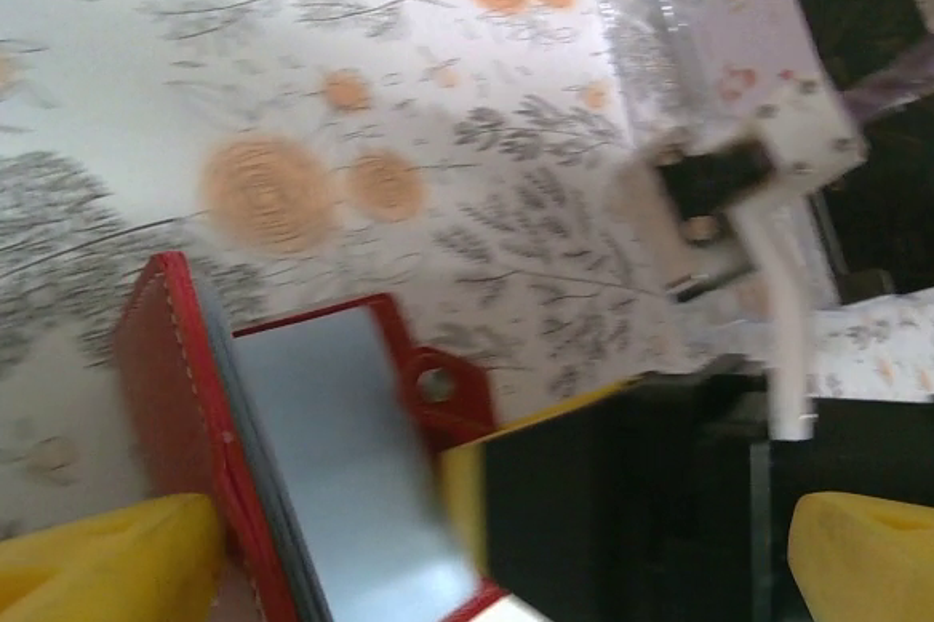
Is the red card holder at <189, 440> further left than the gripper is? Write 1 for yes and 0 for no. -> 1
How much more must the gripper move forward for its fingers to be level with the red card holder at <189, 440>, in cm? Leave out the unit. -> 2.1
